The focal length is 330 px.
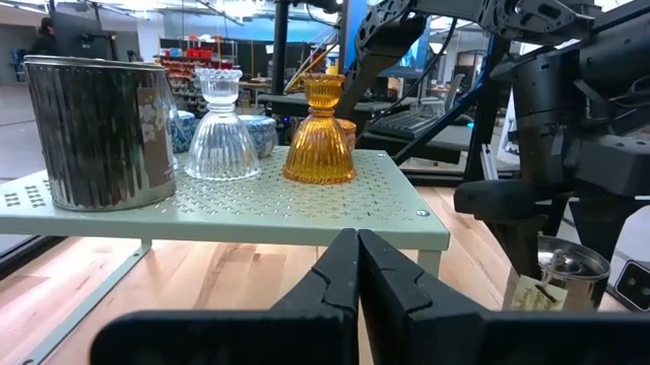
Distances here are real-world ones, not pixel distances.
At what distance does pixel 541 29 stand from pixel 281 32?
3.521 ft

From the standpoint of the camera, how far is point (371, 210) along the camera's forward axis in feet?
0.789

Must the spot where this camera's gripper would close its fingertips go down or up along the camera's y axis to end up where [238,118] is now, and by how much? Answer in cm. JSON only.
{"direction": "up", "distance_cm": 8.3}

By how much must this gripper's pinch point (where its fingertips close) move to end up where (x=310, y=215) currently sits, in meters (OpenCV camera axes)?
(-0.022, 0.002, 0.121)

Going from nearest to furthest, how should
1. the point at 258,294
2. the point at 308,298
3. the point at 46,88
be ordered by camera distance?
the point at 308,298, the point at 46,88, the point at 258,294

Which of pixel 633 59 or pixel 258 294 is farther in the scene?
pixel 258 294

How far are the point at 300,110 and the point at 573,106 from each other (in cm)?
75.9

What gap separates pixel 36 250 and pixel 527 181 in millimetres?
585

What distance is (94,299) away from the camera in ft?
1.161

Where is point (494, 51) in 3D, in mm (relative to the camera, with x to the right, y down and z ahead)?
(336, -273, 660)

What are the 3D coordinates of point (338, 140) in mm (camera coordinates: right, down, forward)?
(10, -42, 305)

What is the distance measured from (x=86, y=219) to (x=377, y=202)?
0.653ft

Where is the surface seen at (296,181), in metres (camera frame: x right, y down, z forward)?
(-0.029, -0.004, 0.298)

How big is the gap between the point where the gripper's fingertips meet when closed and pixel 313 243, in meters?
0.109

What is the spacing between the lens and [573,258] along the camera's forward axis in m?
0.282

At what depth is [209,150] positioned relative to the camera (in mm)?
290

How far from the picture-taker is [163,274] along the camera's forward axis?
0.402 meters

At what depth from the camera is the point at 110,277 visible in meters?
0.391

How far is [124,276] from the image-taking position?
1.299 feet

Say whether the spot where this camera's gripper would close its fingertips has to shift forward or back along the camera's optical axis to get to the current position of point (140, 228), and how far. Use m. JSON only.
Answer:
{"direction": "forward", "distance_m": 0.101}

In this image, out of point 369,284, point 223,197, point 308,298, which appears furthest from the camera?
point 223,197

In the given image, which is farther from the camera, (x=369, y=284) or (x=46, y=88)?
(x=46, y=88)

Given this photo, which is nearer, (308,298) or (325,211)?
(308,298)

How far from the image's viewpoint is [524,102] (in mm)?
295

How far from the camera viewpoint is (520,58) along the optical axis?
0.304 m

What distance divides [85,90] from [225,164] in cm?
11.7

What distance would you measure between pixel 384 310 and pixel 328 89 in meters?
0.250
